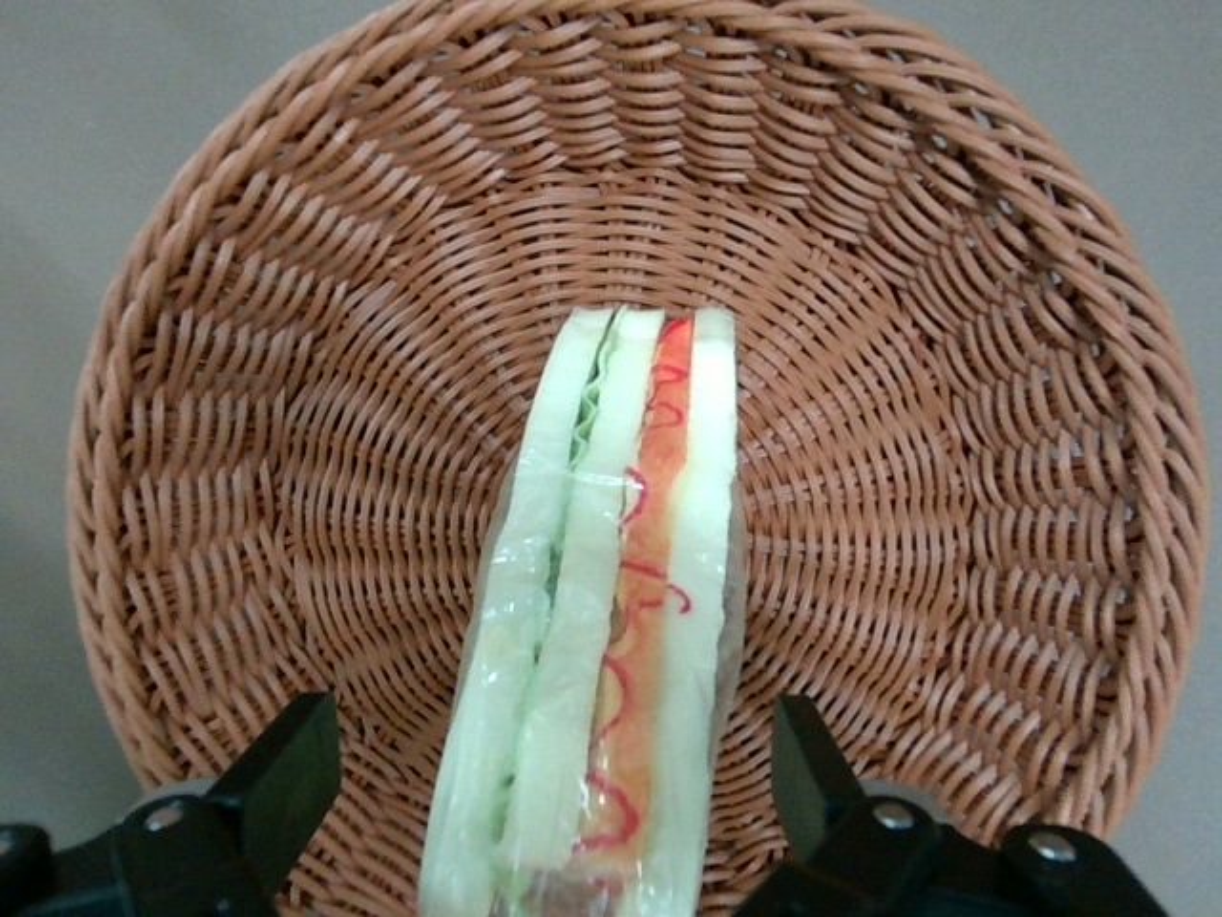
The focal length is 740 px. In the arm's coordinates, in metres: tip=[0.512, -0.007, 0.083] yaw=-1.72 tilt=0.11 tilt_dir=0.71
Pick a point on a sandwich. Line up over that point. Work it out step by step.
Sandwich: at (606, 631)
Spot straight below the gripper: (561, 705)
Gap right in the image ≈ 0.012 m
Gap up in the image ≈ 0.022 m
Image right, in the arm's axes = (cos(yaw), sin(yaw)) = (cos(-1.72), sin(-1.72)) = (-0.149, -0.989)
Image up, in the arm's axes = (-sin(yaw), cos(yaw)) = (0.989, -0.149)
Move = gap right · image right + gap up · image up = 0.012 · (-0.149, -0.989) + 0.022 · (0.989, -0.149) = (0.020, -0.015) m
Goal = tip + move = (0.512, -0.007) + (0.020, -0.015) = (0.532, -0.022) m
Length of the move = √(0.020² + (-0.015)²) = 0.025 m
Lined up before moving (within 0.02 m)? 0.025 ≥ 0.02, so no
